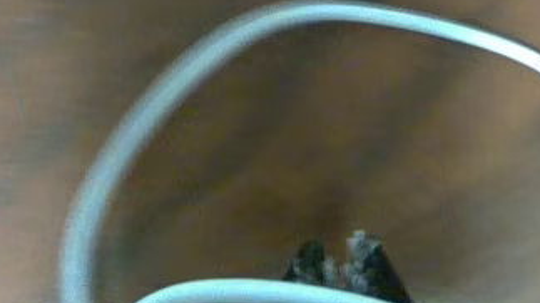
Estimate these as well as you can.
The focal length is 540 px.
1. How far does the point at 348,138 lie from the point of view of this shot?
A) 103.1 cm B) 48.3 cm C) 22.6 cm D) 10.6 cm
D) 10.6 cm
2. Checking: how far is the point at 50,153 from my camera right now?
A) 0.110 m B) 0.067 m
A) 0.110 m
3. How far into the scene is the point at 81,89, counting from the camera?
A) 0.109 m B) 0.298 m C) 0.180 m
A) 0.109 m
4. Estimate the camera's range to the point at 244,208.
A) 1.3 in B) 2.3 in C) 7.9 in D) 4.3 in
D) 4.3 in
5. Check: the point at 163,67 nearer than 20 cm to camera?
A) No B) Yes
B) Yes
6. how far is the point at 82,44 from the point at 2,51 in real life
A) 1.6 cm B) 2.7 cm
A) 1.6 cm
